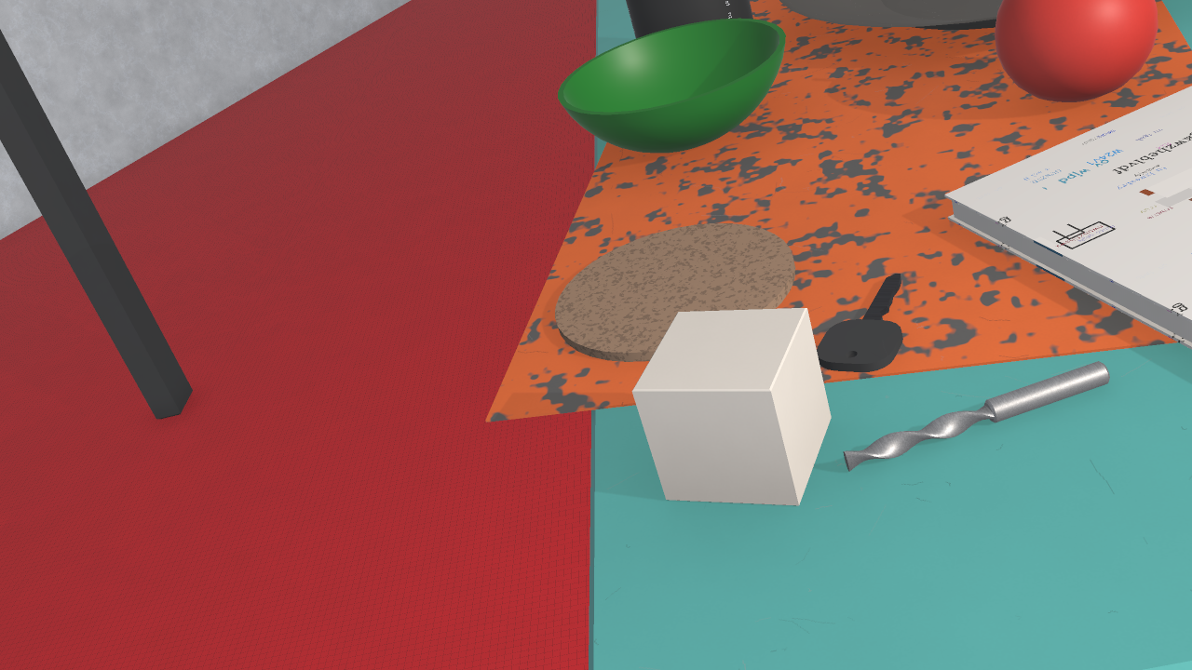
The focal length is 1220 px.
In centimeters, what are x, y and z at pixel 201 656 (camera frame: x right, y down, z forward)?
(-46.3, 37.8, 143.3)

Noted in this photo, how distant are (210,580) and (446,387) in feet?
1.434

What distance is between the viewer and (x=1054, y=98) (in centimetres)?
51.5

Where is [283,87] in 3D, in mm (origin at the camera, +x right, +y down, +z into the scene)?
(-904, -718, 3533)

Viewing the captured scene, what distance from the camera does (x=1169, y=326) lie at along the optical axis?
1.221 feet

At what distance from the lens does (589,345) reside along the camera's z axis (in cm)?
45.5

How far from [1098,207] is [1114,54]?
9.9 centimetres

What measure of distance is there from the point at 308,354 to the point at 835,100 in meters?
1.554

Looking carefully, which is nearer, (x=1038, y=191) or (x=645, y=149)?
(x=1038, y=191)

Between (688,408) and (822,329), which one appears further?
(822,329)

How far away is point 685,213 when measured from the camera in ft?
1.765

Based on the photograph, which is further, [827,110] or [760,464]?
[827,110]

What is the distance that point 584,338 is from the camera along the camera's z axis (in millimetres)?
461

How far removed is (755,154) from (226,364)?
167.0 centimetres

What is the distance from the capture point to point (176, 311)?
7.667 feet

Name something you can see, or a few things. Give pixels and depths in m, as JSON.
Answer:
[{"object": "block", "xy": [735, 406], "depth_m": 0.341}]

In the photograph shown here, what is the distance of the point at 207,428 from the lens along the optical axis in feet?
6.248

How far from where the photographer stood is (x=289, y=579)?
1.514 meters
